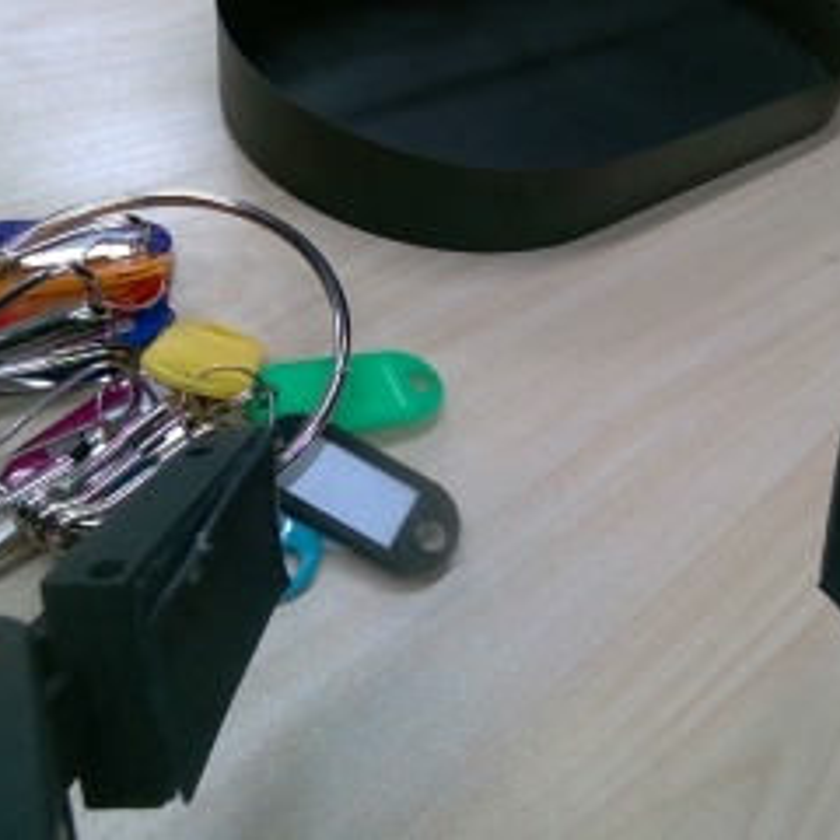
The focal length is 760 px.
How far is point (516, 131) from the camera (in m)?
0.271
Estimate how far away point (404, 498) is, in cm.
16.1
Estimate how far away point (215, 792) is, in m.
0.129
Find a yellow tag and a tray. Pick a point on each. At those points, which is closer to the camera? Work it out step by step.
Yellow tag: pixel (204, 358), depth ≈ 16.7 cm
Tray: pixel (477, 124), depth ≈ 26.9 cm
Comparison: 16.7 < 26.9
Closer: yellow tag
